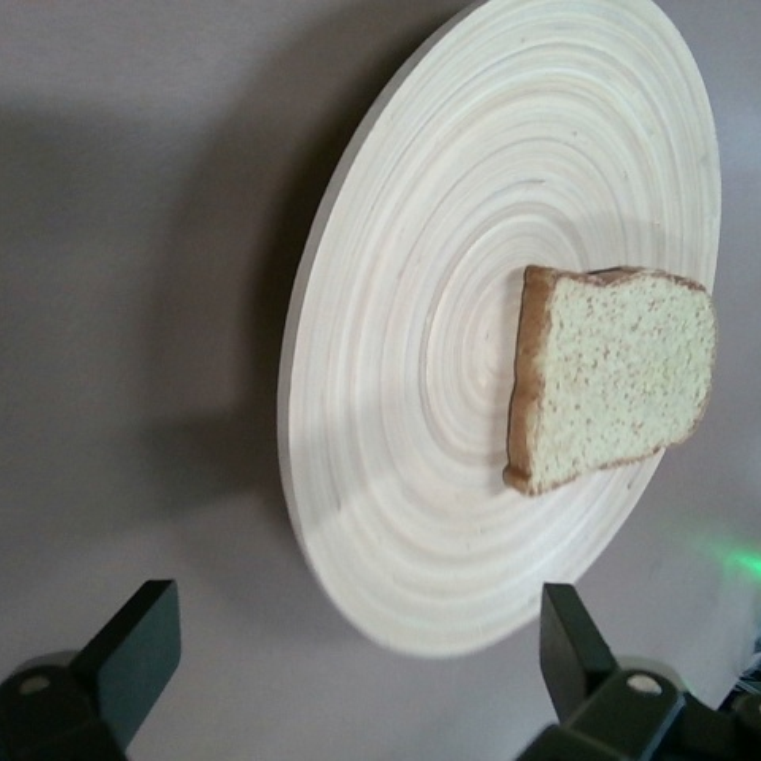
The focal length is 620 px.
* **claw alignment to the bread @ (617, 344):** 12.7 cm right, 7.0 cm up
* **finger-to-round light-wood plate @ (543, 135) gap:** 21.2 cm
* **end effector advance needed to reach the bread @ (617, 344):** 17.1 cm
